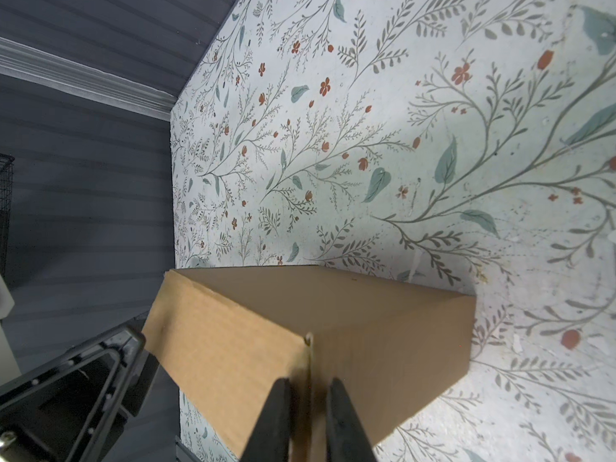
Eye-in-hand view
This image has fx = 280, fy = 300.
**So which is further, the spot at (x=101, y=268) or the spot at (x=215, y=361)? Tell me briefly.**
The spot at (x=101, y=268) is more distant.

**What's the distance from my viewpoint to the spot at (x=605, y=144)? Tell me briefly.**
Roughly 147 mm.

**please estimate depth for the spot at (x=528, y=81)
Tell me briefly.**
Roughly 173 mm from the viewpoint.

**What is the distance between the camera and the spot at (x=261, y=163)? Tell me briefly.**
I'd estimate 398 mm.

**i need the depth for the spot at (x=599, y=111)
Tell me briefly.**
I'd say 149 mm.

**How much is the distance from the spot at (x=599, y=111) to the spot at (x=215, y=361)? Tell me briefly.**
It comes to 231 mm.

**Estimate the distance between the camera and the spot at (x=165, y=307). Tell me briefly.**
I'd estimate 184 mm.

